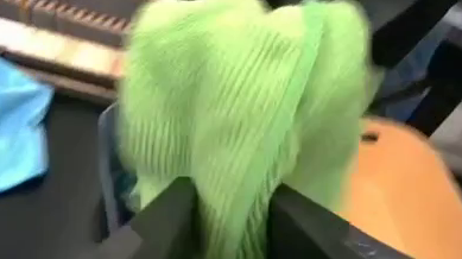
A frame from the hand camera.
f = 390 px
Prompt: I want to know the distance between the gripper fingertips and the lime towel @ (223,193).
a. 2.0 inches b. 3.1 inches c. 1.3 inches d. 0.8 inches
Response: d. 0.8 inches

